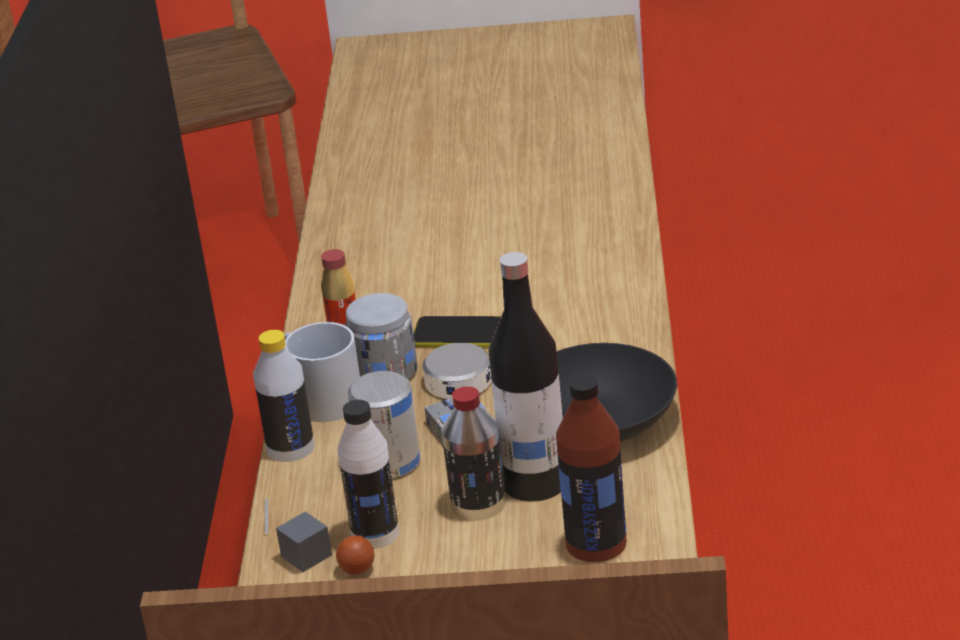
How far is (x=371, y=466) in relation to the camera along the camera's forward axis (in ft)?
7.455

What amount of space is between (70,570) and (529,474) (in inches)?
28.60

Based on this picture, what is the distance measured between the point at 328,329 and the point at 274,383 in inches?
6.70

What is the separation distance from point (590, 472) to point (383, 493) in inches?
9.59

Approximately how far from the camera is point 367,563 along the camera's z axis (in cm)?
227.5

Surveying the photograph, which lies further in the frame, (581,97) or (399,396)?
(581,97)

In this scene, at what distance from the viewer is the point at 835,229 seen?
14.340 feet

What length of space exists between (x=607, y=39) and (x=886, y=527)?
0.949 m

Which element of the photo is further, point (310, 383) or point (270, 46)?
point (270, 46)

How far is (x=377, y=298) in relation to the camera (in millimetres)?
2605

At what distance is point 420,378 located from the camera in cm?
261.7

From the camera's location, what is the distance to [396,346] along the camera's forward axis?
2.573 metres

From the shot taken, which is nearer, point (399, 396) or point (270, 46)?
point (399, 396)

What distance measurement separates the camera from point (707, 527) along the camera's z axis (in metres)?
3.554

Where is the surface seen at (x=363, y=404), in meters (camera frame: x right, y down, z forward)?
(-0.127, 0.092, 2.265)

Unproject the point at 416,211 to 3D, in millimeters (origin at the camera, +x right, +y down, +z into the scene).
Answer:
(-92, -157, 2991)

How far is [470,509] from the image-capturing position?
2.349m

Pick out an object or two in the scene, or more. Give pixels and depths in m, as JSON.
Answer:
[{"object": "jar", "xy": [382, 334], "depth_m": 2.562}, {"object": "mug", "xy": [325, 366], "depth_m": 2.512}]
